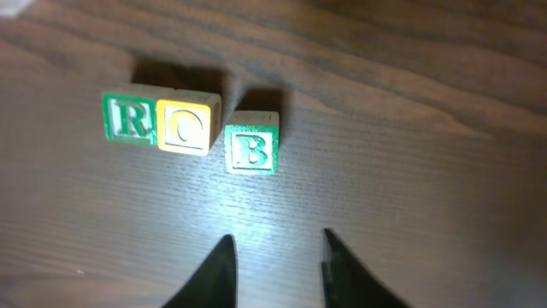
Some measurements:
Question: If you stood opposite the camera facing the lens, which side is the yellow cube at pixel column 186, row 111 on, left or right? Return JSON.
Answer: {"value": "right"}

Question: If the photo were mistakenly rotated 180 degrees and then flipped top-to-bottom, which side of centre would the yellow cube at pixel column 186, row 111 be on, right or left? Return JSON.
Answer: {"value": "right"}

